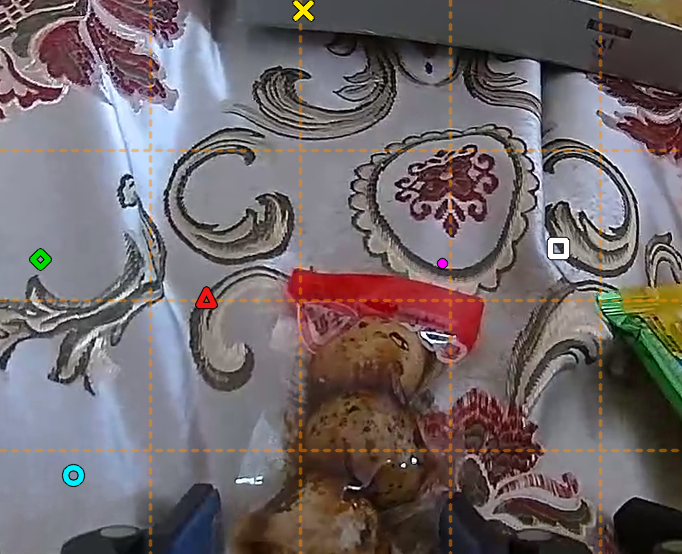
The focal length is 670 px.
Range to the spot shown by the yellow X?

~271 millimeters.

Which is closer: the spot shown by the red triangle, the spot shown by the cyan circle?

The spot shown by the cyan circle.

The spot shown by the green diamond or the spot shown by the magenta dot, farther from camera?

The spot shown by the magenta dot.

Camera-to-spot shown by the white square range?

~221 millimeters.

